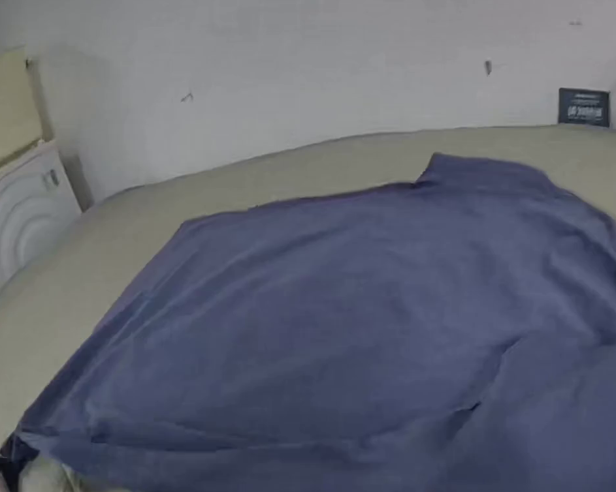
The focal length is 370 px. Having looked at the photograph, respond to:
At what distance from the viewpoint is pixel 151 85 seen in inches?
50.54

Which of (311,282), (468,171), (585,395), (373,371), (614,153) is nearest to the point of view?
(585,395)

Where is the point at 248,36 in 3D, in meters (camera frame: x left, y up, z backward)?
(0.233, 0.681, -1.127)

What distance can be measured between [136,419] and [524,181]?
54.9cm

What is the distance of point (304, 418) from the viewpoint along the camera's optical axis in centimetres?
23.9

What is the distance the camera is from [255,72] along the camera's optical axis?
1.170 m

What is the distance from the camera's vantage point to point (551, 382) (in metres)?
0.195

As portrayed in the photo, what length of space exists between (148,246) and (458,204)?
0.561 meters

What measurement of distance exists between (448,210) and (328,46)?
2.828 feet

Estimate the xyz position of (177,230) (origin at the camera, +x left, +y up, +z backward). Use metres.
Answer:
(0.242, 0.036, -0.680)

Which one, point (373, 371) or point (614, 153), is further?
point (614, 153)

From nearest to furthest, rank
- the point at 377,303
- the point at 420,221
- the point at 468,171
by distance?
the point at 377,303
the point at 420,221
the point at 468,171

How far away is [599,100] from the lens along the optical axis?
88.4cm

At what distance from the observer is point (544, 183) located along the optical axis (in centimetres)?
45.8

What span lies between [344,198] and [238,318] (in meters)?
0.266

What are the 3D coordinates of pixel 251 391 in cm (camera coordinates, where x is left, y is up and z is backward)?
(4.8, -11.0, -27.8)

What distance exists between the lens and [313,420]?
235mm

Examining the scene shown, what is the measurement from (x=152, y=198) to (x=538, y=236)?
1.085 m

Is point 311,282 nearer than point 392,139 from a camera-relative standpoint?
Yes

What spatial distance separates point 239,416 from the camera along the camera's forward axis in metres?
0.259

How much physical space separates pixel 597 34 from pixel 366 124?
30.91 inches

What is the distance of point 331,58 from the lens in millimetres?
1090

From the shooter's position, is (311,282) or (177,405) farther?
(311,282)
